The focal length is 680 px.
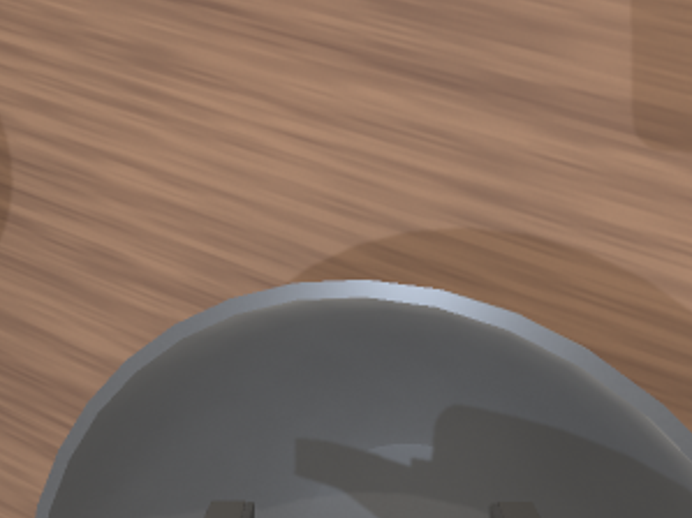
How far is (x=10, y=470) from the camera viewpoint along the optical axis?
20.7cm

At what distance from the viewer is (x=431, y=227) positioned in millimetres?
158

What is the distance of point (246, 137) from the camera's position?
0.170 metres

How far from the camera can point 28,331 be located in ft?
0.653

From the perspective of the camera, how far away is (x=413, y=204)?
0.520ft

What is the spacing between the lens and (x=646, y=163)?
141 mm
